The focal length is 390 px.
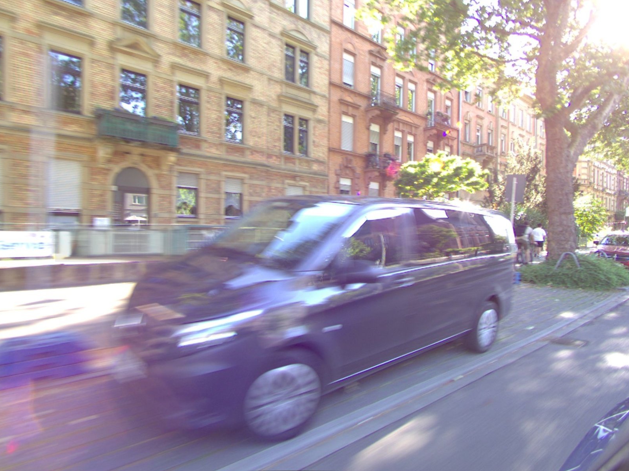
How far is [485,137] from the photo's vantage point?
1401 inches

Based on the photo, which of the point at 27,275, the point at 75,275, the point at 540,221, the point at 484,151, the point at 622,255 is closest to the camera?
the point at 27,275

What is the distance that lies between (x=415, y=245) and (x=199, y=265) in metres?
2.19

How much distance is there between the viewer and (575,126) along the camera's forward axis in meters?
13.0

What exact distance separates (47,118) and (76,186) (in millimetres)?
11544

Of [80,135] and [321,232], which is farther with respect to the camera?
[80,135]

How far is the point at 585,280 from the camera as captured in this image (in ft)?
36.3

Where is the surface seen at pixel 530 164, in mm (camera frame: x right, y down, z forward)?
(15957, -5107, 29837)

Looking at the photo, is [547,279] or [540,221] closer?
[547,279]

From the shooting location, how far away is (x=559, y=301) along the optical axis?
28.9 feet

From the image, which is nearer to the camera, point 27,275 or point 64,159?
point 27,275

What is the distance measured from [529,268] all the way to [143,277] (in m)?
11.9

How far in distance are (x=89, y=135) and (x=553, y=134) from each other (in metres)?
15.2

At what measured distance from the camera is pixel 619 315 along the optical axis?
763 cm

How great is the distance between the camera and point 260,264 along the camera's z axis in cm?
307

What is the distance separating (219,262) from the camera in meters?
3.18

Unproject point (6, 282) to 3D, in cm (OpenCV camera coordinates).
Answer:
(-598, 89, 727)

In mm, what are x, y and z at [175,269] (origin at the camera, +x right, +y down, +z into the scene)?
(-1148, 274, 3173)

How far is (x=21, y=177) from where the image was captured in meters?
12.1

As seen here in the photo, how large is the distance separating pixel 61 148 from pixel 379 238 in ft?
43.1

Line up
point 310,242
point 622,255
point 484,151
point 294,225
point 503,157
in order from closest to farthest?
1. point 310,242
2. point 294,225
3. point 622,255
4. point 484,151
5. point 503,157

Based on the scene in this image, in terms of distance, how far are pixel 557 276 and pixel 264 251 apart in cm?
1079

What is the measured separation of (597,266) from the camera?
11.3 m
